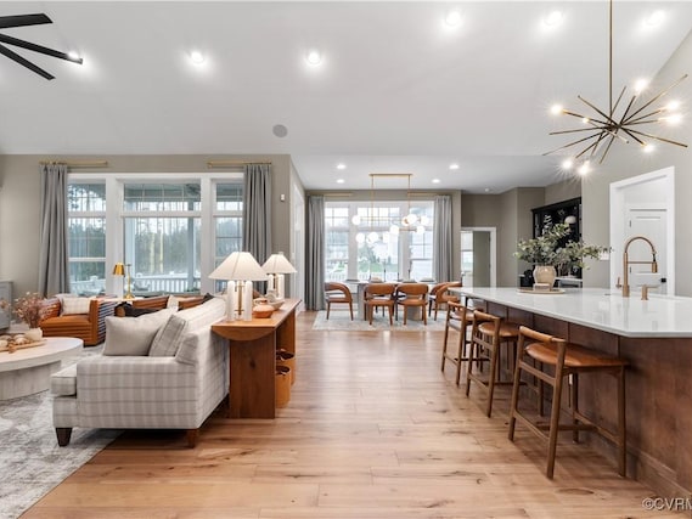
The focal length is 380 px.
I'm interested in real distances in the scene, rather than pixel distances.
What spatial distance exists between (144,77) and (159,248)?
9.04ft

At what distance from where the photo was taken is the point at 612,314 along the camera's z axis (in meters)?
2.22

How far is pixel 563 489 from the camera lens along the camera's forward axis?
2.01 meters

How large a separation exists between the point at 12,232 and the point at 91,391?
554cm

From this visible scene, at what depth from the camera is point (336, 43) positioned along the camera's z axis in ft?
14.6

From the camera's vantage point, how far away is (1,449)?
225cm

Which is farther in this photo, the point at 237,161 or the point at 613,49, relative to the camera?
the point at 237,161

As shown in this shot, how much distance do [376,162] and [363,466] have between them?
5581 millimetres

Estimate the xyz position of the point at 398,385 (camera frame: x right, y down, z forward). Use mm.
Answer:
(480, 1179, 3574)

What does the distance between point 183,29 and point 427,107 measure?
323 cm

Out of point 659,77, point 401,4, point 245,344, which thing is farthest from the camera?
point 659,77

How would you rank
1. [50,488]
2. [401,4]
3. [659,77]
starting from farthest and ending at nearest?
[659,77] > [401,4] > [50,488]

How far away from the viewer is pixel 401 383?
3.64m

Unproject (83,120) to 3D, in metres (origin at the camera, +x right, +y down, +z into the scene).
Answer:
(-3.93, -2.07, 5.52)

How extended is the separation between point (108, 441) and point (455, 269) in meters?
8.03

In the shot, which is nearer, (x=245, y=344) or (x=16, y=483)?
(x=16, y=483)

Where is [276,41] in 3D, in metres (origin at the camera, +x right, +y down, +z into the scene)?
(-0.82, -2.55, 4.44)

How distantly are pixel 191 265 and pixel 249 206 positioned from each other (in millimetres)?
1511

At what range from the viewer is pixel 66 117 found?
215 inches

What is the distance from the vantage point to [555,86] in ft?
16.5

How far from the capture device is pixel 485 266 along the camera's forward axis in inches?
425

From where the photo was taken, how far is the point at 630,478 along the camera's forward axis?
6.96 feet

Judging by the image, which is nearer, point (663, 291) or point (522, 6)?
point (522, 6)
